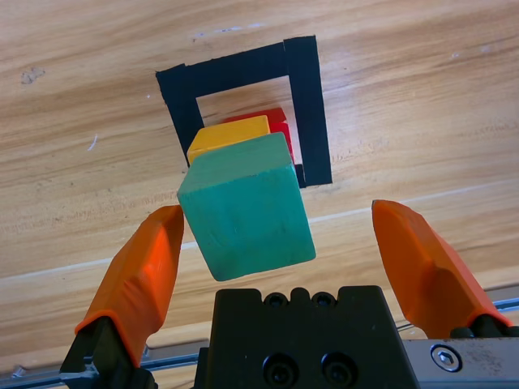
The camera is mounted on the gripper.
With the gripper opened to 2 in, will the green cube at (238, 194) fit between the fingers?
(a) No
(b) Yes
b
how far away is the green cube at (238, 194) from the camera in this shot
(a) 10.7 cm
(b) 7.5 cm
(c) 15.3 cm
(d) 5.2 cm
a
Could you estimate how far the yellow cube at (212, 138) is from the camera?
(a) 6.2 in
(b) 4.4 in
a
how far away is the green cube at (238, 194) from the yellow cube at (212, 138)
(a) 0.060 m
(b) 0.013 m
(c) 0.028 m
a
